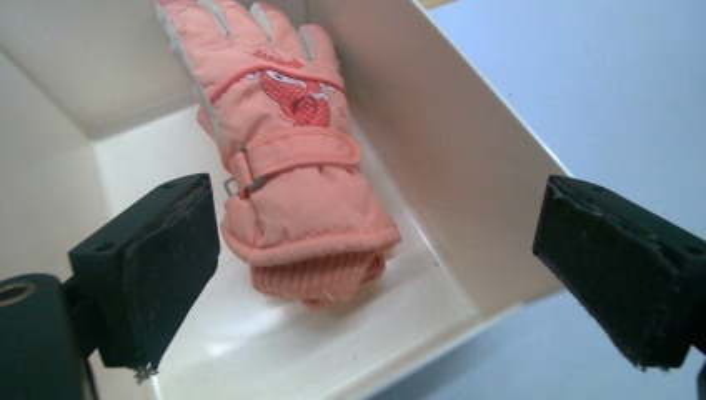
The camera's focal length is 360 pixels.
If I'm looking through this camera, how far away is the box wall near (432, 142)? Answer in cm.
21.3 cm
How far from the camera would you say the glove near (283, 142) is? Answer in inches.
7.2 in
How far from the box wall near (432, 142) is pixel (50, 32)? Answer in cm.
25.7 cm
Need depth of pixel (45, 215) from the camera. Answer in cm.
19.5 cm
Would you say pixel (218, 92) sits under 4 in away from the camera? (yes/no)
no
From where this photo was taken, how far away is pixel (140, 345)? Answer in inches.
2.6 in
